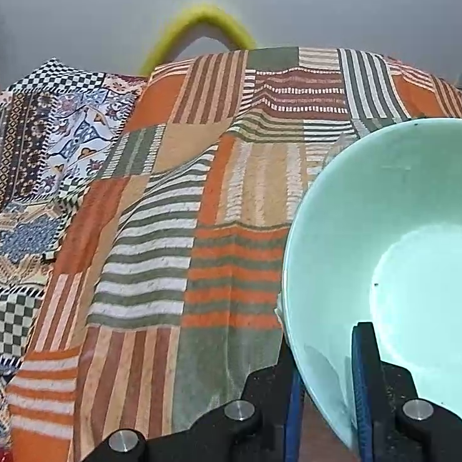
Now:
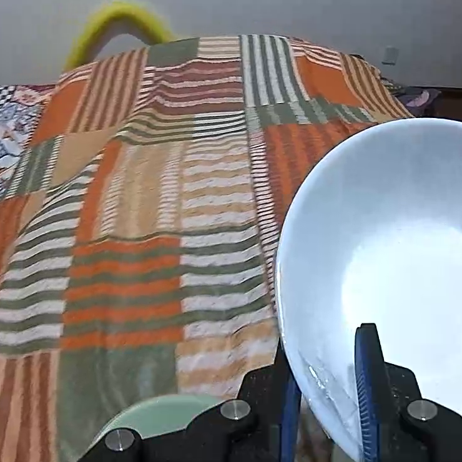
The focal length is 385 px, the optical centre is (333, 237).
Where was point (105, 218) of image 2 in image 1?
[229, 205]
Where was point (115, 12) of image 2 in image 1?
[199, 14]
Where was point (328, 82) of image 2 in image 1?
[425, 102]
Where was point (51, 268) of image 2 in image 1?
[171, 247]
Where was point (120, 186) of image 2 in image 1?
[241, 177]
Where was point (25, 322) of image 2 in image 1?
[137, 297]
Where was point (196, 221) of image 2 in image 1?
hidden
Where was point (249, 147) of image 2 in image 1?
hidden
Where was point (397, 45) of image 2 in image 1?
out of view
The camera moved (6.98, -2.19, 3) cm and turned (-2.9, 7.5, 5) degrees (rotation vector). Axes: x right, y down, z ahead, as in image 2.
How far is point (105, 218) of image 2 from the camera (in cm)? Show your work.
In image 1: (229, 205)
Lens distortion: too large to triangulate
Depth by eye ≈ 34.4 cm
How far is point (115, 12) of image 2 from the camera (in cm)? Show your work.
In image 1: (199, 14)
Lens distortion: too large to triangulate
Depth by eye ≈ 106.1 cm
